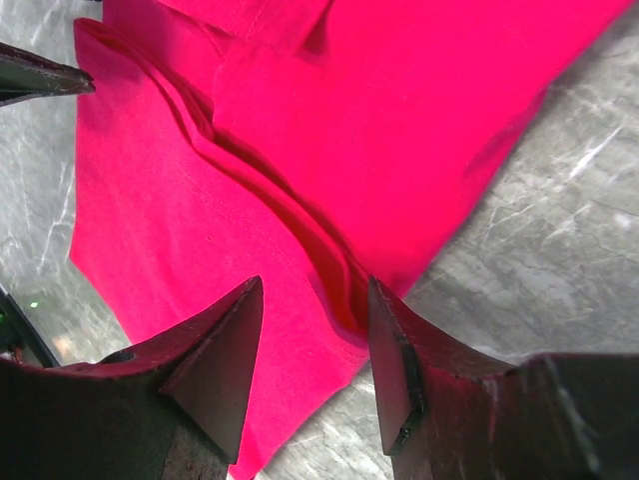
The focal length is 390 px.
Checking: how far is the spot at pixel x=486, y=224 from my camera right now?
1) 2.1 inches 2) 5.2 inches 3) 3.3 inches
2) 5.2 inches
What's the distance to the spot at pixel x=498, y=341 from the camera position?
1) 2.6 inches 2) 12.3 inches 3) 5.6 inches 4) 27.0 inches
3) 5.6 inches
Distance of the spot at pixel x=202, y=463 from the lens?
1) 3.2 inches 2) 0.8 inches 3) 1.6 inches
1) 3.2 inches
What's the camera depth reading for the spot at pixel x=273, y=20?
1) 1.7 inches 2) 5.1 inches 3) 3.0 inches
2) 5.1 inches
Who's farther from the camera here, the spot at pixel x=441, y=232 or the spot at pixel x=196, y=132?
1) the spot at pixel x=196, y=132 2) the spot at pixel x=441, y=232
1) the spot at pixel x=196, y=132
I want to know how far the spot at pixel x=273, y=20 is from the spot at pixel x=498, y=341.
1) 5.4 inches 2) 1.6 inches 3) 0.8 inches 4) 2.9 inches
1) 5.4 inches
